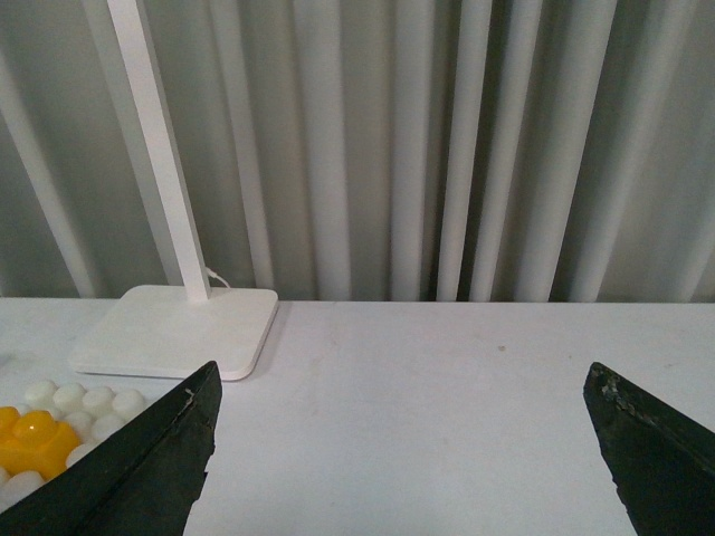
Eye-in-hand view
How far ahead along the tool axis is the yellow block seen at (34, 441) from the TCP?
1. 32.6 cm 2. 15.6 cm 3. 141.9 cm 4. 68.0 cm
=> 2
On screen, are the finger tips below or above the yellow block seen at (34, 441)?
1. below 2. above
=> 2
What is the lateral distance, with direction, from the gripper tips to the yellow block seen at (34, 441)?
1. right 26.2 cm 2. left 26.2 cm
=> 2
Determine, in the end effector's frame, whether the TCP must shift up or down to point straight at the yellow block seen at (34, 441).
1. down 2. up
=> 1
